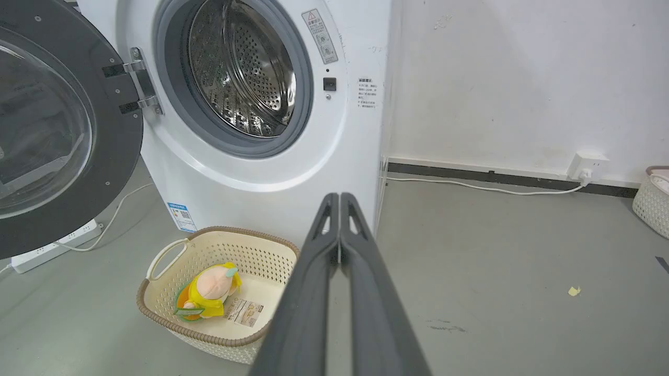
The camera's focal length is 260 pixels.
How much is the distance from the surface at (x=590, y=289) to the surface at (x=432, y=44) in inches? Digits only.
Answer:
31.5
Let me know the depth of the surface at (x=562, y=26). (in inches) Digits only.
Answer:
27.0
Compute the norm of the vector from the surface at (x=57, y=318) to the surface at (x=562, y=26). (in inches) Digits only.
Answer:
60.8
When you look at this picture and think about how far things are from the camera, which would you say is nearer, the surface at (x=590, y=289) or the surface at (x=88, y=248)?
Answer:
surface at (x=590, y=289)
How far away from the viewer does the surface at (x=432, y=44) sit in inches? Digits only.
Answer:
31.5
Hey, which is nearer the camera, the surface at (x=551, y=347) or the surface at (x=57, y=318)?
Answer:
surface at (x=551, y=347)
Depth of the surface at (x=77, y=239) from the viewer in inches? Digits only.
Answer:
31.4
